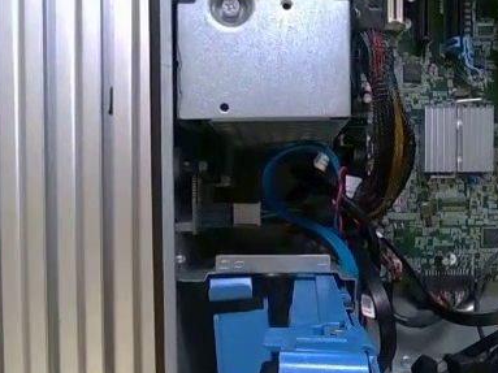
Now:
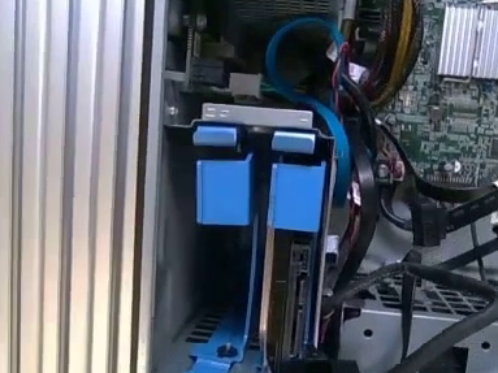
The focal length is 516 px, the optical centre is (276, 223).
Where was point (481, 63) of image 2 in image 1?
[465, 158]
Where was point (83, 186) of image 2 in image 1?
[70, 312]
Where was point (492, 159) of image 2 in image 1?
[485, 248]
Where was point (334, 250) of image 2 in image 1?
hidden
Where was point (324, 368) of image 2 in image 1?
out of view
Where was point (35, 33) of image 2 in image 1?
[10, 159]
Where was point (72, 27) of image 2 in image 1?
[48, 151]
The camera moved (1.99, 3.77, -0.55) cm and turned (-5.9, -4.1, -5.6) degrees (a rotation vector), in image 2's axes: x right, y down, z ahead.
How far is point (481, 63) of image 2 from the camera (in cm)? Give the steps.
In image 1: (465, 158)
Lens distortion: small
With the camera's turn undone = (465, 158) rotated by (5.9, 4.1, 5.6) degrees = (520, 122)
Parallax in y = 122 − 63 = 59 px
Pixels from centre = 122 − 223 = -101 px
Depth = (focal length × move down − pixels from centre × move ahead) / parallax = (516 × 3.77 − (-101) × (-0.55)) / 59 = (1945.32 − 55.55) / 59 = 1889.77 / 59 = 32.0 cm
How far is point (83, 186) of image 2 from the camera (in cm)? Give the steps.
In image 1: (70, 312)
Lens distortion: small
With the camera's turn undone = (70, 312) rotated by (5.9, 4.1, 5.6) degrees = (109, 239)
Parallax in y = 239 − 186 = 53 px
Pixels from centre = 239 − 223 = 16 px
Depth = (focal length × move down − pixels from centre × move ahead) / parallax = (516 × 3.77 − 16 × (-0.55)) / 53 = (1945.32 − (-8.8)) / 53 = 1954.12 / 53 = 36.9 cm
